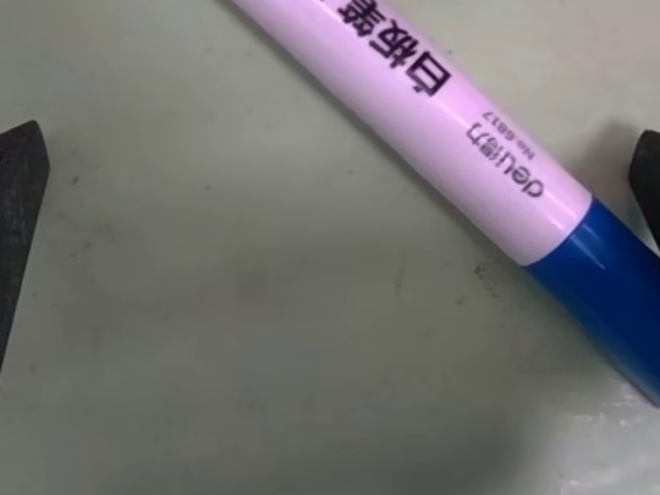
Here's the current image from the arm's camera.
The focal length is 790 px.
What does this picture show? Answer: A whiteboard marker with a pale pink-looking barrel and a blue end lies on a pale, scuffed surface, with dark gripper fingertips at the left and right edges.
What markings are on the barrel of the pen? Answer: It has dark printed Chinese characters and the brand name "deli".
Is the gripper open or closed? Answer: The gripper is open, with its fingers wide apart.
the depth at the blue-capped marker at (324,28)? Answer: 11.4 centimetres.
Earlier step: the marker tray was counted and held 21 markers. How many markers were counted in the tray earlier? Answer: 21 markers
